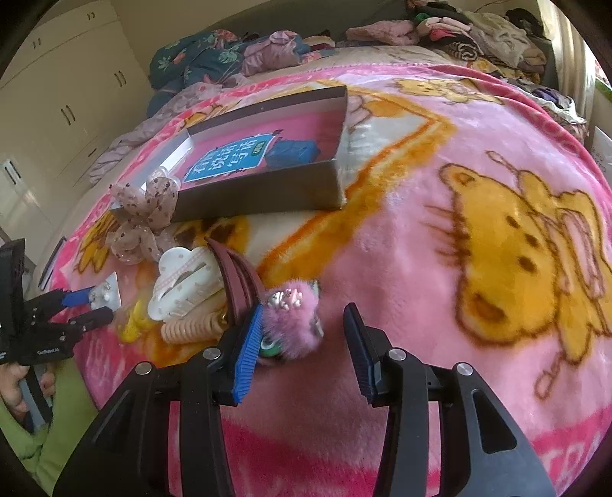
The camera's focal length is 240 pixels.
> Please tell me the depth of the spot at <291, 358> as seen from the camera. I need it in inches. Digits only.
4.6
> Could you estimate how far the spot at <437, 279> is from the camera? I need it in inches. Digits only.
4.6
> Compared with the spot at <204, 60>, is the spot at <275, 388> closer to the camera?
Yes
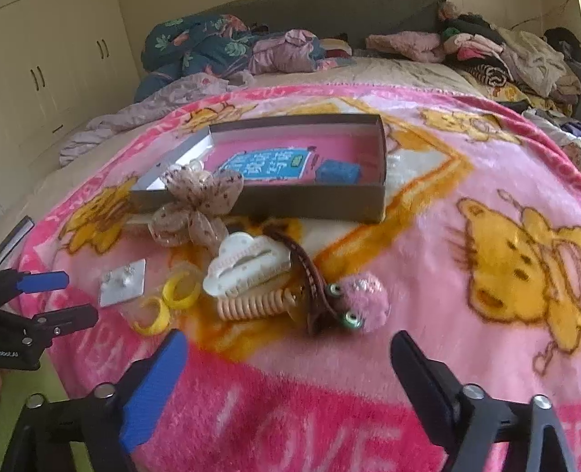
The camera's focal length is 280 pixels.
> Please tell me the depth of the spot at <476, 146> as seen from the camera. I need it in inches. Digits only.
14.1
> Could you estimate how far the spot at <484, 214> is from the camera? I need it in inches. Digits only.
9.3
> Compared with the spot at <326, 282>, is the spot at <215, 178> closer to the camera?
No
